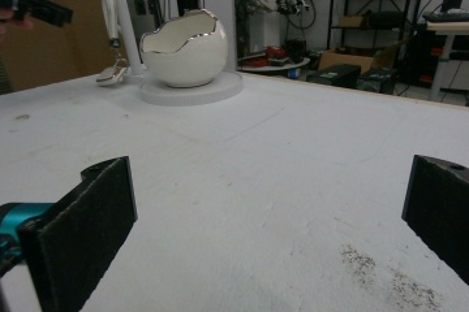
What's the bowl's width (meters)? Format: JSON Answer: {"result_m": 0.124}
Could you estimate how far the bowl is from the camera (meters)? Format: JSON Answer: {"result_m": 0.381}
